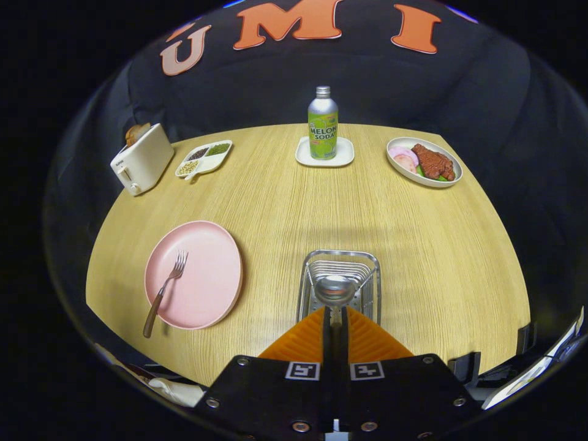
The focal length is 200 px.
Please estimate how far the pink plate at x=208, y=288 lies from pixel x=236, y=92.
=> Approximately 72.5 cm.
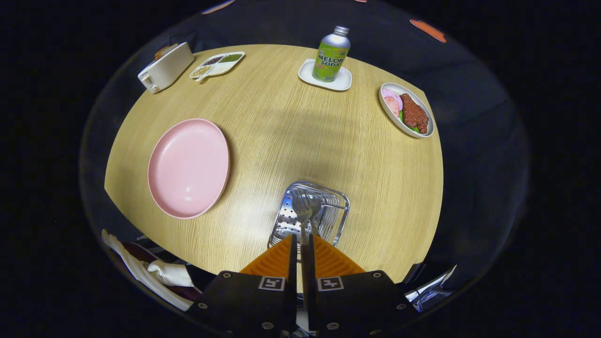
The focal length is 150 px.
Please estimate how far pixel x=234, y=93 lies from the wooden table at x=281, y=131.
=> Approximately 17.4 cm.
